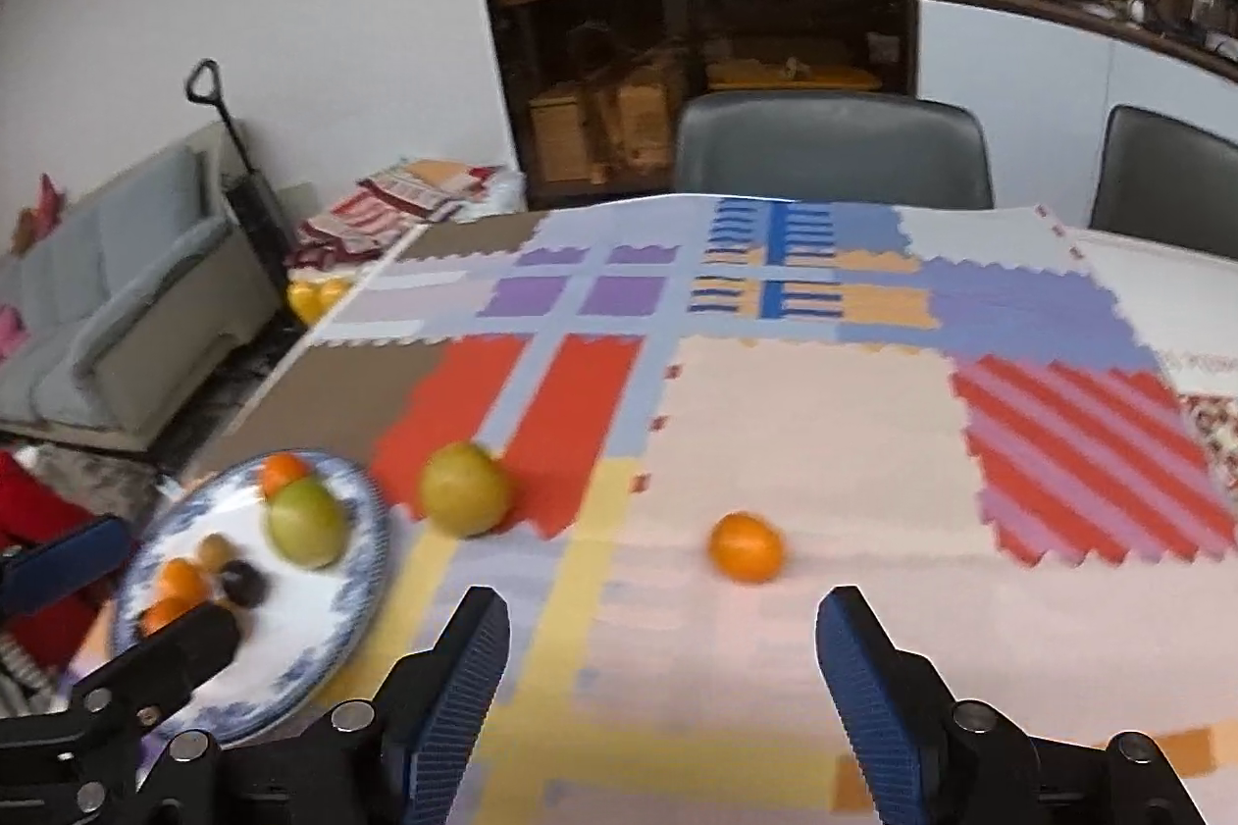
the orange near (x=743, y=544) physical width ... 36 mm.
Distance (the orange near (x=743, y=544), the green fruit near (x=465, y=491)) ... 136 mm.
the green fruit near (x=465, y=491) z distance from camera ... 286 mm.
